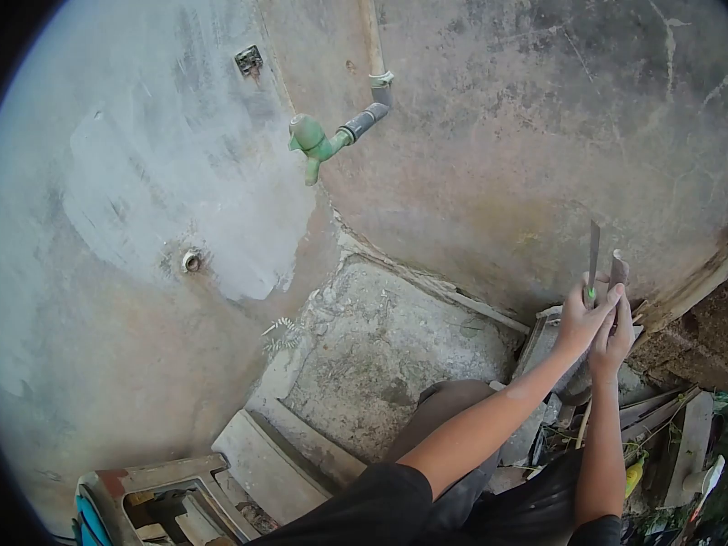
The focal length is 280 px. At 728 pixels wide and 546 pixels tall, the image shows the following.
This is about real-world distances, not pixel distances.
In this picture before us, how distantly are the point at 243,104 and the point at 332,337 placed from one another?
0.734m

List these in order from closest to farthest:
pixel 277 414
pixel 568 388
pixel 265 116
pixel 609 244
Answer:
pixel 609 244
pixel 265 116
pixel 568 388
pixel 277 414

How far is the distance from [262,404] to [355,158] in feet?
2.627

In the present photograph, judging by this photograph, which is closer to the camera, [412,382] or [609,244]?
[609,244]

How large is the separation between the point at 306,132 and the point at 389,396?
29.32 inches

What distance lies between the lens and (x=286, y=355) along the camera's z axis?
870 millimetres

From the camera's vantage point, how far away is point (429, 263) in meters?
0.763

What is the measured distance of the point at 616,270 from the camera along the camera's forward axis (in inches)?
10.52

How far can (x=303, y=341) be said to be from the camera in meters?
0.882

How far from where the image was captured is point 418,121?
414 millimetres

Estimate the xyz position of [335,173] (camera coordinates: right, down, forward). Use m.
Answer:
(-0.077, -0.253, 0.681)

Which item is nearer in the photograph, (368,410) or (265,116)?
(265,116)

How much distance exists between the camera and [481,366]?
76.5 centimetres

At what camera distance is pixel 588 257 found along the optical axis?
39.7 centimetres

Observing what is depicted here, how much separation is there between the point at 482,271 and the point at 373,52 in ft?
1.776

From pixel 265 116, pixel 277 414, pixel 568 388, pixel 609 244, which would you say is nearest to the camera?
pixel 609 244

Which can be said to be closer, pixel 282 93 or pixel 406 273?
pixel 282 93

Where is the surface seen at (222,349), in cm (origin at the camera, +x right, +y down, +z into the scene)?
(-38.2, 20.0, 66.0)

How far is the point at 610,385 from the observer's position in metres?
0.264

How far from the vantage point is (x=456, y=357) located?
2.602 feet

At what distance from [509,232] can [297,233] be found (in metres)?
0.531

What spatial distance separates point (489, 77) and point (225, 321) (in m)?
0.735

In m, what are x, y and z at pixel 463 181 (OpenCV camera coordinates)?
(0.177, -0.168, 0.464)
